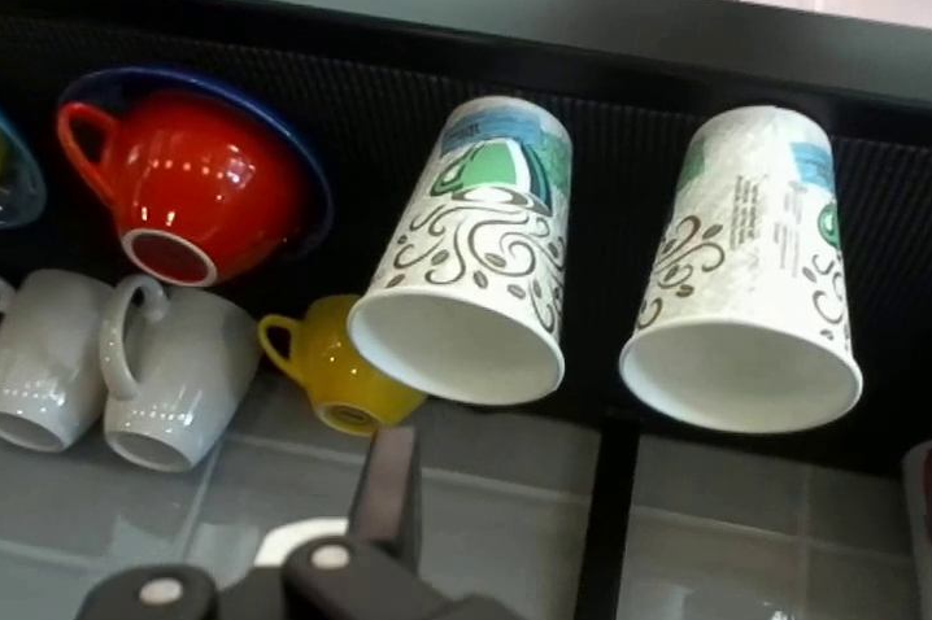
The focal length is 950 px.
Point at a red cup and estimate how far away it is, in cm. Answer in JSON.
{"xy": [197, 180], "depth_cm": 42.7}
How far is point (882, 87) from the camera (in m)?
0.380
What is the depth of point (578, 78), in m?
0.398
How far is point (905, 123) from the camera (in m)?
0.385
